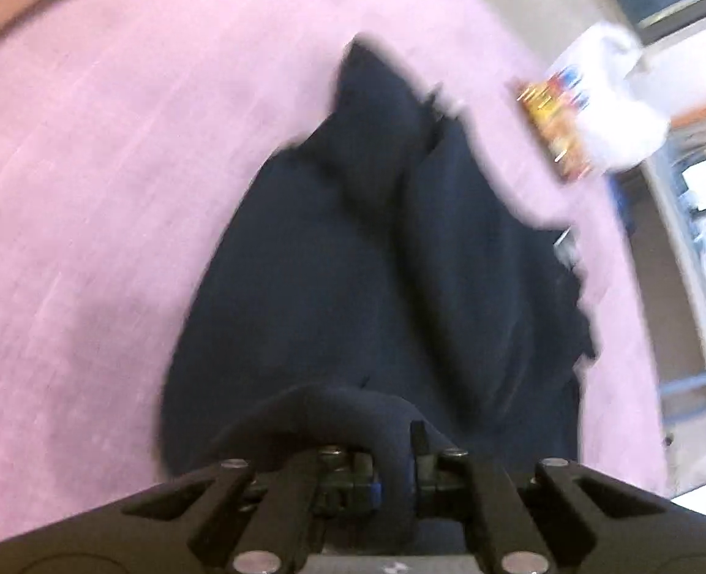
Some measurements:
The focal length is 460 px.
Report the depth value at the dark navy hooded sweatshirt at (383, 265). Give it in mm. Roughly is fine.
Answer: 364 mm
Report the depth value at point (384, 290). Give it in mm. Roughly is fine.
Answer: 354 mm
Report the depth value at the white bag at (616, 100). Give it in mm. Roughly is fine.
Answer: 1121 mm
Report the depth value at the colourful packet at (555, 130). Give it in mm. Roughly is fine.
Answer: 856 mm
Report the depth value at the pink quilt at (59, 192). Give it in mm. Roughly is fine.
Answer: 225 mm
Report the depth value at point (30, 138). Give it in mm. Roughly is fine.
Answer: 220 mm
